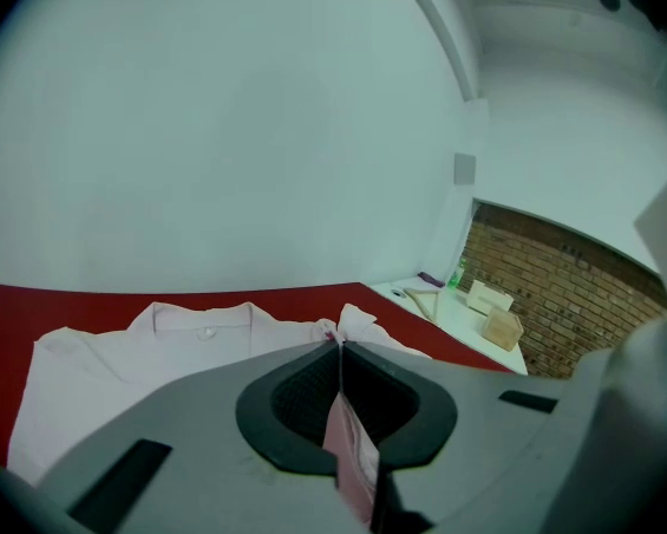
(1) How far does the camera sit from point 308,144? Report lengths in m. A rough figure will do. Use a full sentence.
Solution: Relative to the camera, point 308,144 sits at a depth of 0.35 m.
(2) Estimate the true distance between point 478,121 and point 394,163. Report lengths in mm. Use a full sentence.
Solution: The straight-line distance between point 478,121 and point 394,163 is 1009 mm.
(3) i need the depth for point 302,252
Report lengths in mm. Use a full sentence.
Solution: From the lens, point 302,252 is about 465 mm away.
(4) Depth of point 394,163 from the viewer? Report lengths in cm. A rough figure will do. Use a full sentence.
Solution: The camera sees point 394,163 at a depth of 57 cm.
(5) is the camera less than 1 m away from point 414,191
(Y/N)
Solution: Y
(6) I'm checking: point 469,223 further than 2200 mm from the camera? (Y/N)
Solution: N
